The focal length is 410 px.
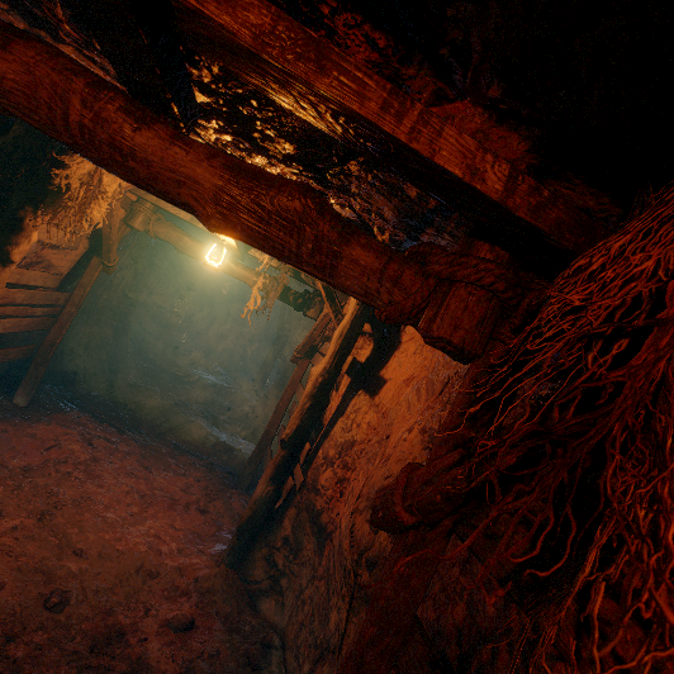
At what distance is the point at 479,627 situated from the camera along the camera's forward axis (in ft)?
6.85

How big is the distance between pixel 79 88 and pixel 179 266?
1400 centimetres

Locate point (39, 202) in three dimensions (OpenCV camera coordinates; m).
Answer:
(-3.51, -1.61, 4.90)

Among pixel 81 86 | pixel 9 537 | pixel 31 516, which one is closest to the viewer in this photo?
pixel 81 86

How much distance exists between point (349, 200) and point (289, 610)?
4.62m

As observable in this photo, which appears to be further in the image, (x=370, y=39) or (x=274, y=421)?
(x=274, y=421)

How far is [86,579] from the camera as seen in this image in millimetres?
4525

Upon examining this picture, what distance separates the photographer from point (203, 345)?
70.5 feet

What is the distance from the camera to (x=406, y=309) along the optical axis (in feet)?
6.71

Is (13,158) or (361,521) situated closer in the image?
(361,521)

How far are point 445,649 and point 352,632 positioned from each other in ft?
4.03

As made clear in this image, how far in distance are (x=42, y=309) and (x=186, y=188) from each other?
659 centimetres

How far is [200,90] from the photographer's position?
225 cm

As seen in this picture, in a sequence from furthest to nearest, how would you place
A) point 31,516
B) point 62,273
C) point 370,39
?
point 62,273 > point 31,516 > point 370,39

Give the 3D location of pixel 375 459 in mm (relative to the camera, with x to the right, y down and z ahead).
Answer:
(418, 1293, 4370)

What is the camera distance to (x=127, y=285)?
35.5 ft

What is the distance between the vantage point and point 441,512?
69.1 inches

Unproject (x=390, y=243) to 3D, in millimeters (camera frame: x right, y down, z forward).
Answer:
(506, -876, 3734)

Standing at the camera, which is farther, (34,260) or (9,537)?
(34,260)

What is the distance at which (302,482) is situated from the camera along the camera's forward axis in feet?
16.2

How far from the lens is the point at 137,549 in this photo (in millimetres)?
5223

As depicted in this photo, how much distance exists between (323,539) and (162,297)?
12.7 metres

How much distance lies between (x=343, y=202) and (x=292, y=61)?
1812 millimetres
